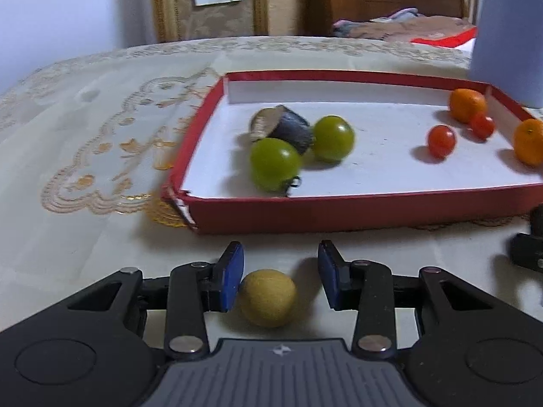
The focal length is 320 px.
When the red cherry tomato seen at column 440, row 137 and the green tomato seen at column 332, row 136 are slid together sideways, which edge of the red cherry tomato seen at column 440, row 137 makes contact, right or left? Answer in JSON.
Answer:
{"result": "left"}
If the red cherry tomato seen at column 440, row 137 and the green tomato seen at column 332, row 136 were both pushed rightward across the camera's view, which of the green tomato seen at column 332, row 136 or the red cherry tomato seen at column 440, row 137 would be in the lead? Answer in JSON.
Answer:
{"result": "the red cherry tomato"}
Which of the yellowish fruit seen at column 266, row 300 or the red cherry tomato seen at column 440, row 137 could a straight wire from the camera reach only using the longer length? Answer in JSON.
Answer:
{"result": "the red cherry tomato"}
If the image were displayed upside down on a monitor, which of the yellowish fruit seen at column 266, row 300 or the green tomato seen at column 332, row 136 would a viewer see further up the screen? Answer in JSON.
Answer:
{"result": "the yellowish fruit"}
